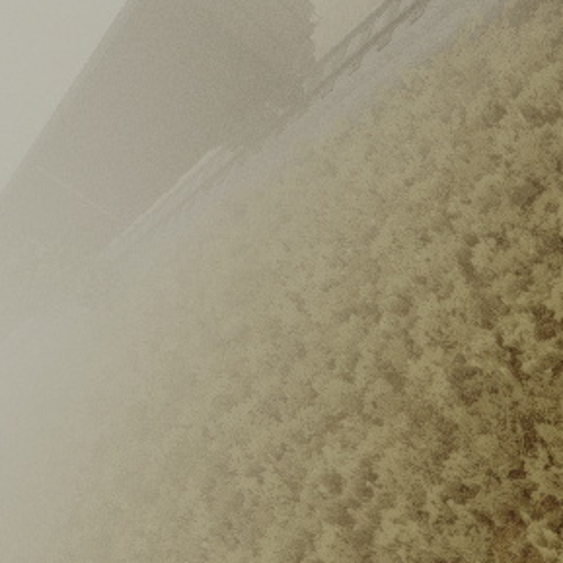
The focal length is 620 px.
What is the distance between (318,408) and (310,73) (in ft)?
39.7

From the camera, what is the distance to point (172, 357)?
16120 millimetres

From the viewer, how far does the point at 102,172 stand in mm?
20848

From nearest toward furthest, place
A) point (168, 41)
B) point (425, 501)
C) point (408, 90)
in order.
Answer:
point (425, 501)
point (408, 90)
point (168, 41)

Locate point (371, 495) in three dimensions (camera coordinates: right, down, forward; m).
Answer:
(1.19, 2.82, 7.93)

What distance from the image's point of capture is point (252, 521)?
9527 mm

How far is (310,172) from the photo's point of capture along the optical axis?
14.8m

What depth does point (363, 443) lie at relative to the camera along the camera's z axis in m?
7.67

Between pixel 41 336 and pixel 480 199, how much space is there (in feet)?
93.2

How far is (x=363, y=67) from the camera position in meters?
15.5

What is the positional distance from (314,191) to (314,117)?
3.57 metres

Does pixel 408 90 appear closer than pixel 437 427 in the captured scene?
No

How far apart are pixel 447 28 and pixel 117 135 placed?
10.4m

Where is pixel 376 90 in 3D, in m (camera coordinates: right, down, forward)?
(2.24, -4.34, 14.51)

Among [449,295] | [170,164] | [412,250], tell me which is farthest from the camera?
[170,164]

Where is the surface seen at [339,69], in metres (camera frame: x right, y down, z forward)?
(1.57, -5.44, 16.47)

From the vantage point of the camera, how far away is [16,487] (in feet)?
71.7

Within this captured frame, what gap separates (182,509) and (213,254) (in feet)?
27.9

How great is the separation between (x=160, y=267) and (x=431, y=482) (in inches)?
630

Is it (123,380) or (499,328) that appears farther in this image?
(123,380)

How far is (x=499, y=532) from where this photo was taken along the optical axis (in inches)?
240

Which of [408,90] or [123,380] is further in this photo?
[123,380]

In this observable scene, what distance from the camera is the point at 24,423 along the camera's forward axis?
25.9 metres
